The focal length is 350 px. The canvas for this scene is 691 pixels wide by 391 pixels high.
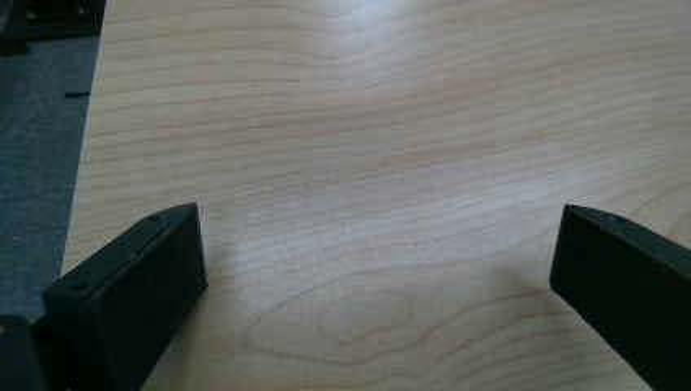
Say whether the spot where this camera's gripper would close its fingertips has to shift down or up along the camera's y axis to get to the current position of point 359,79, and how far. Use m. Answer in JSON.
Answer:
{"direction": "up", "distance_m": 0.050}

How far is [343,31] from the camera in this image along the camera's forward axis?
0.143 meters

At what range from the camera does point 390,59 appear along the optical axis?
0.447ft

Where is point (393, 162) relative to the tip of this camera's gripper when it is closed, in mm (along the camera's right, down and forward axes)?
(5, -17, 2)

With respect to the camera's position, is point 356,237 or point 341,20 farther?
point 341,20

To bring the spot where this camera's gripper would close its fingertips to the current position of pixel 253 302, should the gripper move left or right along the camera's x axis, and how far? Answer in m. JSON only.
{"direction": "left", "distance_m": 0.034}

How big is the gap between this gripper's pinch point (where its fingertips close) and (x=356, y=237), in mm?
14

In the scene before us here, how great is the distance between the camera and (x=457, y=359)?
8.8 cm

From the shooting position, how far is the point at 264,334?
3.50 inches

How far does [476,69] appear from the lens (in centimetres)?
13.5

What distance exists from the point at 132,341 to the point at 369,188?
71 mm

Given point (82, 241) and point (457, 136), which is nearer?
point (82, 241)

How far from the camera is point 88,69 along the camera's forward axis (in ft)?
3.153

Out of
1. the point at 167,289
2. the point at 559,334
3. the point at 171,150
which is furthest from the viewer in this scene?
the point at 171,150

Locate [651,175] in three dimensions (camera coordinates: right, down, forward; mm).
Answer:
(101, -7, 115)

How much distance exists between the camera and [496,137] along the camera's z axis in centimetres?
12.0

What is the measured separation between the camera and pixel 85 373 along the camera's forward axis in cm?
5.6

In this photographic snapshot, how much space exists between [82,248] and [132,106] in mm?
51

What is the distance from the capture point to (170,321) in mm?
70

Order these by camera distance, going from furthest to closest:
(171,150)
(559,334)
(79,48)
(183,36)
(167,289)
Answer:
(79,48) > (183,36) > (171,150) > (559,334) > (167,289)

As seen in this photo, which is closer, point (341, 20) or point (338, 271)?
point (338, 271)

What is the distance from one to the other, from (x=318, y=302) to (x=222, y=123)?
6.8 centimetres

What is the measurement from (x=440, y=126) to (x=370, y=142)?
2.6 cm

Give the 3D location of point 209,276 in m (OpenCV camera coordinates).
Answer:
(-0.036, 0.022, 0.095)

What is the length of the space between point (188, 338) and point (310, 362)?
0.103 feet

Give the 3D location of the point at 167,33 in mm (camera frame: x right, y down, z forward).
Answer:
(-70, -64, 138)
